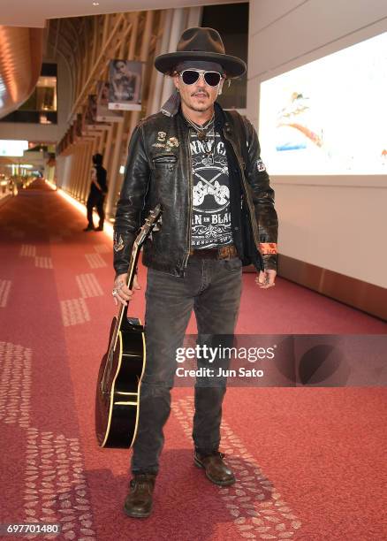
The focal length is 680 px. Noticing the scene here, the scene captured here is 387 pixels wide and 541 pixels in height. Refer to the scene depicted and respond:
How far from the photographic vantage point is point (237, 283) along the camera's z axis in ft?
8.87

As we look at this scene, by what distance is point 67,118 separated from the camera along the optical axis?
5906cm

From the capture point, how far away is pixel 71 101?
58.2 m

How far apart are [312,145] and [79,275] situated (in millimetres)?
3360

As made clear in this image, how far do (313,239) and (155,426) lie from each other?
5.73m

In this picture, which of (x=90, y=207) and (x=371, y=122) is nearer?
(x=371, y=122)

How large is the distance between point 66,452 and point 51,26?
4232 centimetres

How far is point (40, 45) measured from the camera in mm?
29750

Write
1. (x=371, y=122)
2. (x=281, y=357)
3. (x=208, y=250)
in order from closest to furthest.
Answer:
(x=208, y=250)
(x=281, y=357)
(x=371, y=122)

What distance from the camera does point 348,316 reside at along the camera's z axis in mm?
6535

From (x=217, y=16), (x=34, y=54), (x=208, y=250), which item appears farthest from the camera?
(x=34, y=54)

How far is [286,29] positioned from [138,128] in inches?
273

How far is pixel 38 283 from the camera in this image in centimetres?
803

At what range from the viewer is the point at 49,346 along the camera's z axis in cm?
513

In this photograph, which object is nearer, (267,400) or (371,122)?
(267,400)

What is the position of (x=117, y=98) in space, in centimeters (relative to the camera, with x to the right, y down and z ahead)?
(-168, -382, 1502)

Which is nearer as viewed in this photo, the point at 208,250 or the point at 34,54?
the point at 208,250

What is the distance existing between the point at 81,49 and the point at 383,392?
133ft

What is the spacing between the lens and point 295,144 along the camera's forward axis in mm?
8469

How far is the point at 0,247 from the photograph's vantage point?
37.5 ft

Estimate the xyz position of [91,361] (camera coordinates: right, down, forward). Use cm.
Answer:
(-71, 63, 473)

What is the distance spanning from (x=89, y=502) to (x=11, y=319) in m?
3.62

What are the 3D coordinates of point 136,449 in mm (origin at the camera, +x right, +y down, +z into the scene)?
(-220, 692, 2615)
